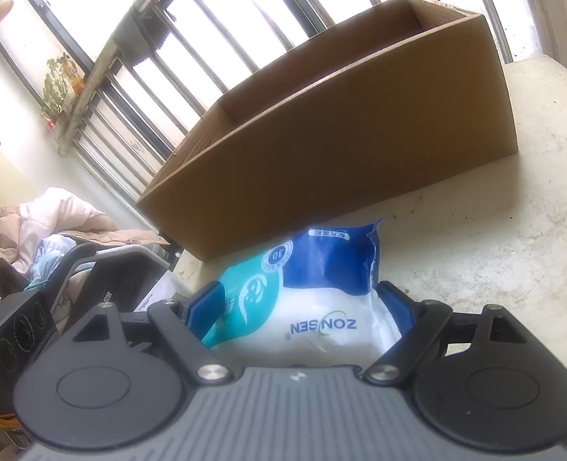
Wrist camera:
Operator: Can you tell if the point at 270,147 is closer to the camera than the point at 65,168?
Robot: Yes
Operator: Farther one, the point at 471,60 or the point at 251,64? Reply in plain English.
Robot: Probably the point at 251,64.
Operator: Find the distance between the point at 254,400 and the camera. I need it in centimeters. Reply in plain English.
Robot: About 5.2 cm from the camera.
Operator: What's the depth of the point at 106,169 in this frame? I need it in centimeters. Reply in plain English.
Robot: Roughly 144.9 cm from the viewpoint.
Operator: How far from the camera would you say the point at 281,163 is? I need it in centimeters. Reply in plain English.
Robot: The camera is 24.5 cm from the point at 281,163.
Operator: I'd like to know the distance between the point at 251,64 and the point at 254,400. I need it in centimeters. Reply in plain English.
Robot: 85.2 cm or so.
